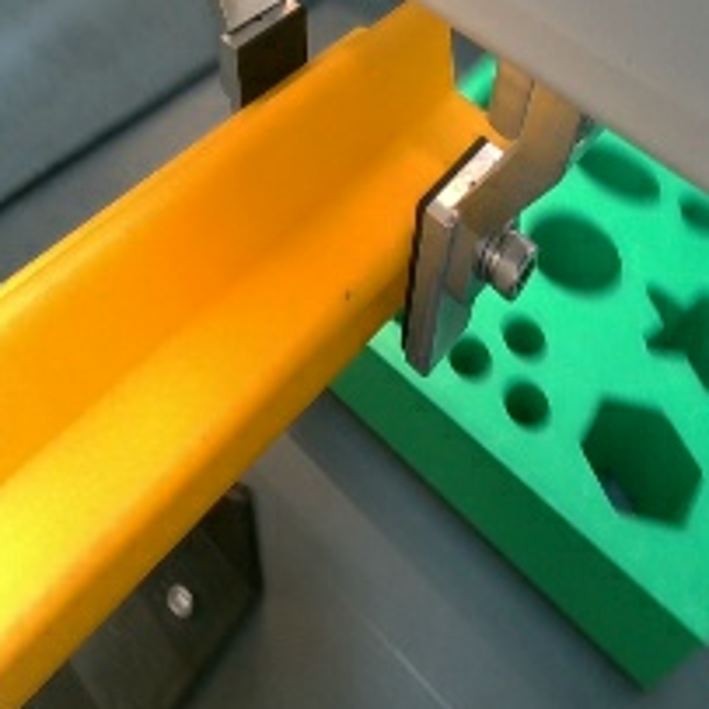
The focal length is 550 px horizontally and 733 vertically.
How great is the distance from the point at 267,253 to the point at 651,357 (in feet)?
0.74

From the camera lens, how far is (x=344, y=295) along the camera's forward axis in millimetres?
133

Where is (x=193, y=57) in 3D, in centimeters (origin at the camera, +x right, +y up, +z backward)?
(-13.9, 19.2, -46.1)

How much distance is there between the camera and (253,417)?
0.12 meters

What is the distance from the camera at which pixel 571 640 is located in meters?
0.26

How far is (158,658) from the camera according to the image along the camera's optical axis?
0.23 metres

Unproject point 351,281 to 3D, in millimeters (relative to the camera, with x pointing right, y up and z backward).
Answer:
(-1, 14, -135)

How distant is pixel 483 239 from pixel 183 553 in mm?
199

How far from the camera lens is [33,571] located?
3.89 inches

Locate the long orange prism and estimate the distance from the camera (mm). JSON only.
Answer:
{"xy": [165, 438], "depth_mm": 112}

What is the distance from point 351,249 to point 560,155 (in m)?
0.05

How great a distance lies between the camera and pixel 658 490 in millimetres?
278

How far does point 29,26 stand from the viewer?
1.267 feet

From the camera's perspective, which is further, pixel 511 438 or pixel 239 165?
pixel 511 438

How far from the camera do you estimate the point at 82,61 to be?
0.41m

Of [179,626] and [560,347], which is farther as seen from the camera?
[560,347]

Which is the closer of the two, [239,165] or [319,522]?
[239,165]

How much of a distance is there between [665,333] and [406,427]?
0.15 metres
